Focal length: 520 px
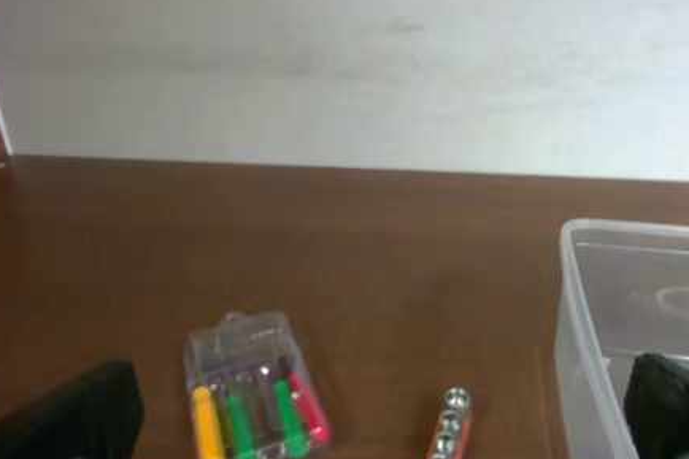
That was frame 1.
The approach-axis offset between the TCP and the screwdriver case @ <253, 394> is 166 mm.
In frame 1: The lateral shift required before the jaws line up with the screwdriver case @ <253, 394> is 84 mm left.
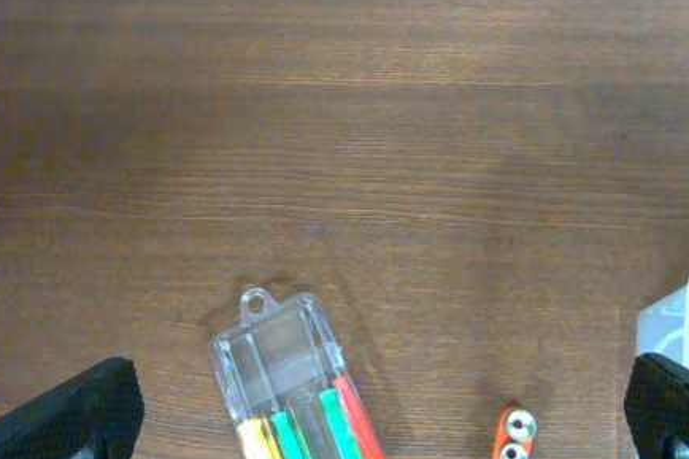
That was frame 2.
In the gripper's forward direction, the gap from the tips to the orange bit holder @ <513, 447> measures 124 mm.
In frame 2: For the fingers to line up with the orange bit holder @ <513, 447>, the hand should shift 70 mm right.
